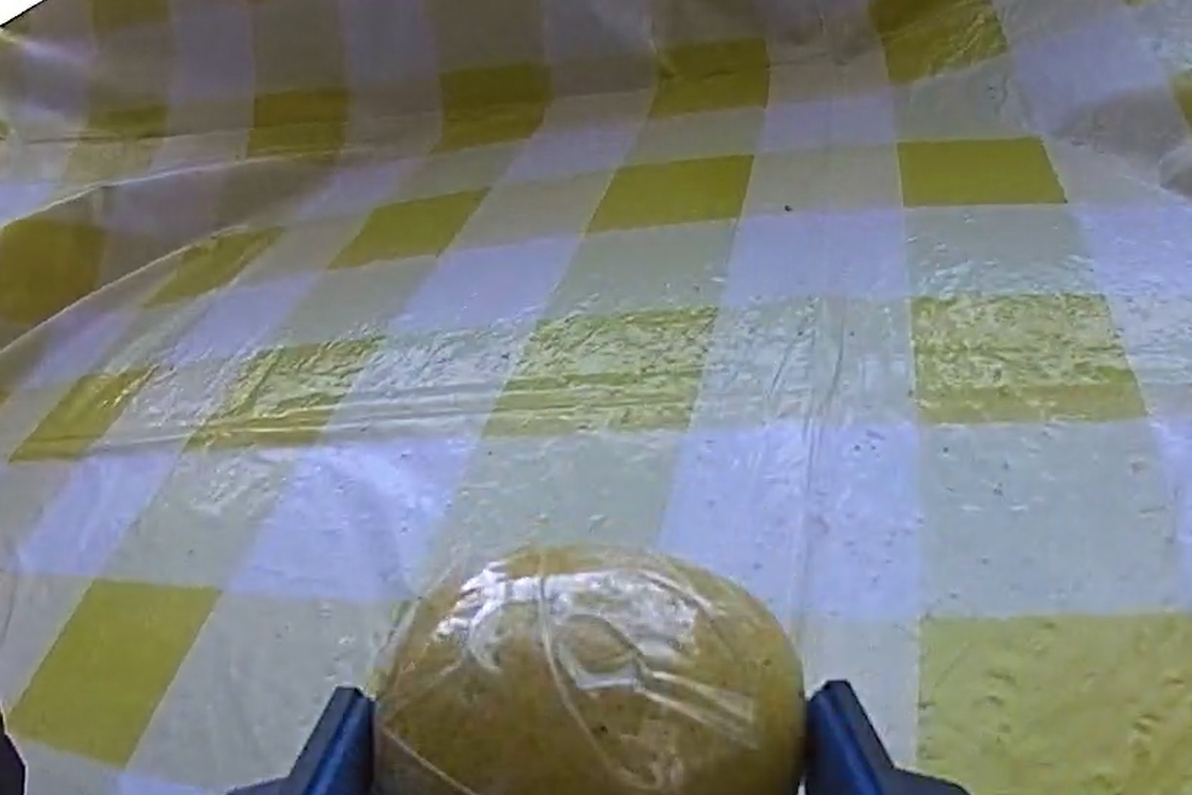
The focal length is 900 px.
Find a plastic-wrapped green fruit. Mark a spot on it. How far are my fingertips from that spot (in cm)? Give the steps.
Where the fingertips would meet: at (603, 733), depth: about 12.9 cm
Plastic-wrapped green fruit: at (587, 724), depth: about 10.0 cm
Ahead = object depth - fingertip depth = 10.0 - 12.9 = -2.9 cm
Right of the fingertips: about -0.2 cm
Down from the fingertips: about -0.9 cm
Straight-line distance = sqrt(ahead^2 + right^2 + down^2) = sqrt((-2.9)^2 + (-0.2)^2 + (-0.9)^2) = 3.0 cm
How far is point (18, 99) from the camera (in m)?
0.445
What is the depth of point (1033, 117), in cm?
30.0
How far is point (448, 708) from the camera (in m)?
0.104
